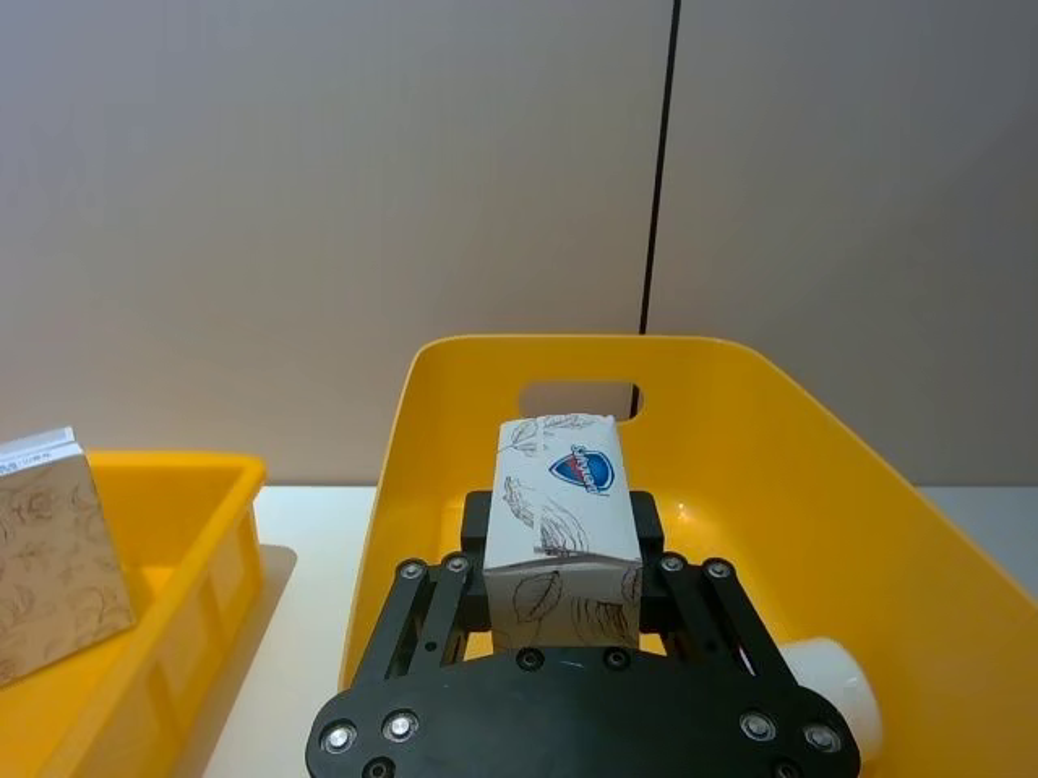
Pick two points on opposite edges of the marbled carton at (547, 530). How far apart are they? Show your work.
True span ≈ 3.5 cm
Endpoints: (486, 531), (634, 529)
Span in pixels = √((634 - 486)² + (531 - 529)²) = 148 px
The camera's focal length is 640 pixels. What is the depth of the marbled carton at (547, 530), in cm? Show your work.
Depth = focal length × true span / span in pixels = 640 × 3.5 / 148 = 15.1 cm
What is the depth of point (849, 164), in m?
0.368
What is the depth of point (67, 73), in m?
0.330
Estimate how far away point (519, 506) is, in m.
0.156
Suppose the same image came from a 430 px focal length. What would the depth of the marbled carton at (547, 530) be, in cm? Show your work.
Depth = focal length × true span / span in pixels = 430 × 3.5 / 148 = 10.2 cm
